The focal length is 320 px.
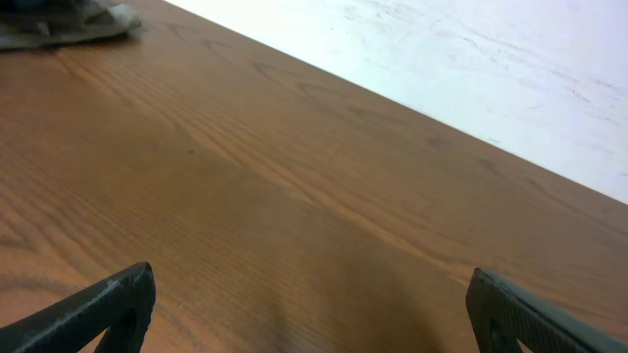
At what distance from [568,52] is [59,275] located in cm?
64.7

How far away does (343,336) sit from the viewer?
0.795 feet

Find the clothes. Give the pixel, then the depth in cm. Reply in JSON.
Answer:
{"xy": [69, 29], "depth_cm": 45.4}

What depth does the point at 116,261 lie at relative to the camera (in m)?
0.242

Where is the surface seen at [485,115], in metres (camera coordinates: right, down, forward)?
(0.299, -0.103, 0.543)

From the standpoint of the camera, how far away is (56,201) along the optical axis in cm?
26.7

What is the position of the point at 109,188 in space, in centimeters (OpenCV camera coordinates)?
(-18.5, 1.3, 29.0)

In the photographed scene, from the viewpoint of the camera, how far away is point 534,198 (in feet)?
1.526

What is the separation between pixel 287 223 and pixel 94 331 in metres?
0.244

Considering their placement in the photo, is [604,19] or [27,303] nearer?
[27,303]

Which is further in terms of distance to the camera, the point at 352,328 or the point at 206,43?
the point at 206,43

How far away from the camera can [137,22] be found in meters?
0.538

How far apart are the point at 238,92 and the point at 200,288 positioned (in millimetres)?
318

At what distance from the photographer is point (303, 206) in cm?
33.5

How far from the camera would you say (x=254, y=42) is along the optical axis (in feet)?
2.110

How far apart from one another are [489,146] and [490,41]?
0.573 ft

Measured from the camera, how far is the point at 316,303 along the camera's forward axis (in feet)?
0.842
